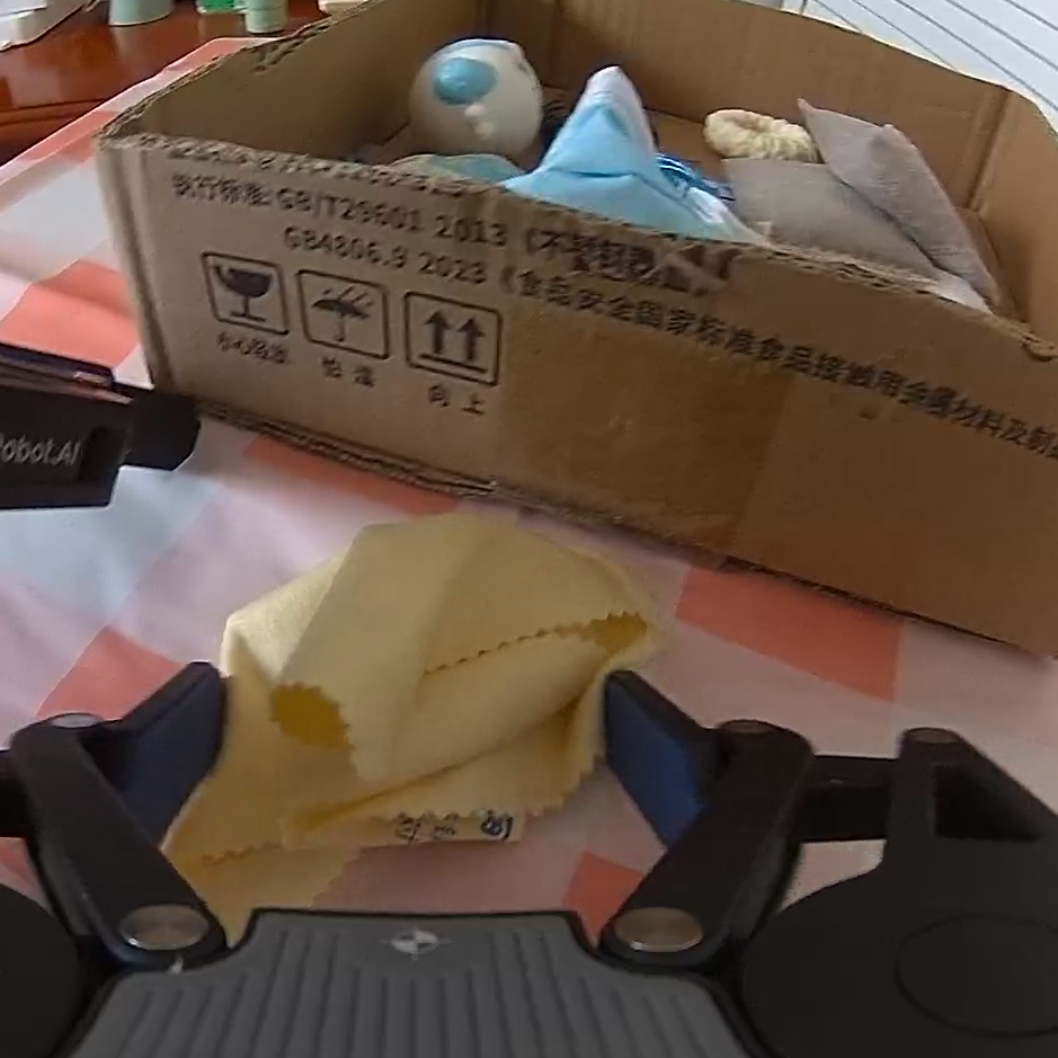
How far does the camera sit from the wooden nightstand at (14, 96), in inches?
approx. 21.6 in

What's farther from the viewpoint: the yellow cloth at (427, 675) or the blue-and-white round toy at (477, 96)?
the blue-and-white round toy

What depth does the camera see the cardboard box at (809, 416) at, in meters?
approx. 0.146 m

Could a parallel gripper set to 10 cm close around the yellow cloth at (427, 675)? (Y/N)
Y

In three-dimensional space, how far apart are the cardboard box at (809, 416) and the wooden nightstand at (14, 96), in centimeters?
approx. 63.1 cm

